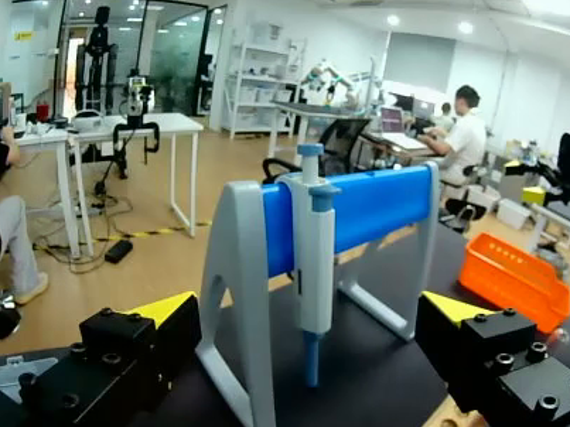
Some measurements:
Which is further off, the spot at pixel (364,207) or the spot at pixel (505,224)? -> It's the spot at pixel (505,224).
What's the depth of the spot at pixel (436,146) in this frame? -> Roughly 2.25 m.
Looking at this photo, would you say the spot at pixel (430,147) is nearer to the camera than the spot at pixel (454,33)? Reply YES or NO. -> YES.
What's the z-distance of the spot at pixel (481,202) from the camera? -> It's roughly 3.10 m from the lens.
Let me know the depth of the spot at pixel (549,53). -> 2.68 m, roughly.
